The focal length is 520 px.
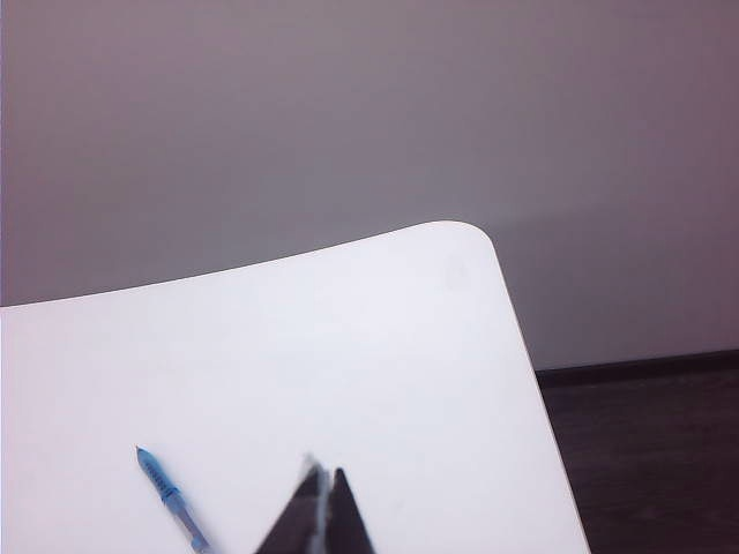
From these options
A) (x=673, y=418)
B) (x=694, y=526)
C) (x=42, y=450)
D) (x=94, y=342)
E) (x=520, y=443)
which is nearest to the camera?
(x=520, y=443)

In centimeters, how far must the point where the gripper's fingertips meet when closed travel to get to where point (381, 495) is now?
21.9

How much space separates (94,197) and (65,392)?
513mm

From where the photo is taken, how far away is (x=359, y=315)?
41.4 centimetres

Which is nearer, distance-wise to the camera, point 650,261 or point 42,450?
point 42,450

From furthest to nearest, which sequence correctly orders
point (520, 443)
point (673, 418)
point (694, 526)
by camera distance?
1. point (673, 418)
2. point (694, 526)
3. point (520, 443)

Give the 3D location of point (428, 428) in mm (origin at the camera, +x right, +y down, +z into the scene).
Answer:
(33, 95, 325)

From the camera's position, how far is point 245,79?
69.9 centimetres

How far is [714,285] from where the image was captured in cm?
97.2

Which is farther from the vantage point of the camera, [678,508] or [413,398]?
[678,508]

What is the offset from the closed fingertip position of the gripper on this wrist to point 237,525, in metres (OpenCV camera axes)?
(-0.069, 0.103, 0.200)

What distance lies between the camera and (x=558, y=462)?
0.967ft

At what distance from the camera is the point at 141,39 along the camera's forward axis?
668 millimetres

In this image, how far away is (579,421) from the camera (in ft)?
3.629

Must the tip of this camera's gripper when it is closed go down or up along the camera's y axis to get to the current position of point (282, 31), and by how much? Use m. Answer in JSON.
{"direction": "up", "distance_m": 0.342}

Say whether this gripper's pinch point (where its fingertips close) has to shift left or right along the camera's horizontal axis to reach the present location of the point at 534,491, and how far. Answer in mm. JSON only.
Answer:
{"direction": "right", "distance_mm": 94}

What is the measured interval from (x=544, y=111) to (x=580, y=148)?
0.285 feet

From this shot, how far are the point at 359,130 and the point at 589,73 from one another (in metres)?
0.315

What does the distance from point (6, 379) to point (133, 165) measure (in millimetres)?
440

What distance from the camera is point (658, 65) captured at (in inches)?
27.10

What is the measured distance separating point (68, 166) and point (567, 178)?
0.753m

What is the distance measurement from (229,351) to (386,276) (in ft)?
0.463

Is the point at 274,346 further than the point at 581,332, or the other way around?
the point at 581,332

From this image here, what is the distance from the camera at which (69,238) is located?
34.68 inches

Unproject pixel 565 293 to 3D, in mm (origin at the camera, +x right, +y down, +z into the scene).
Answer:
(350, 34, 974)

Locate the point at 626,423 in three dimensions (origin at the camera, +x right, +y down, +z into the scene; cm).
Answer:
(51.6, 30.4, 108.8)

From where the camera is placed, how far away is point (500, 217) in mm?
853
